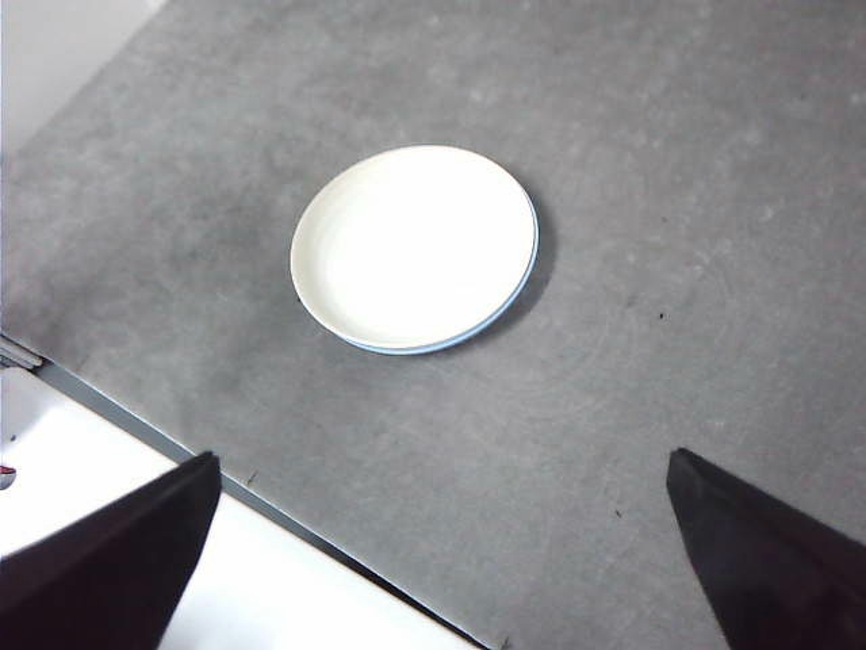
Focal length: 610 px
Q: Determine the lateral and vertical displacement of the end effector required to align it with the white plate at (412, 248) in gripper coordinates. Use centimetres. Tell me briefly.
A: Go 2.7 centimeters left and 5.7 centimeters down.
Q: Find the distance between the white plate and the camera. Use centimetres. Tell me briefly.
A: Estimated at 52.1 centimeters.
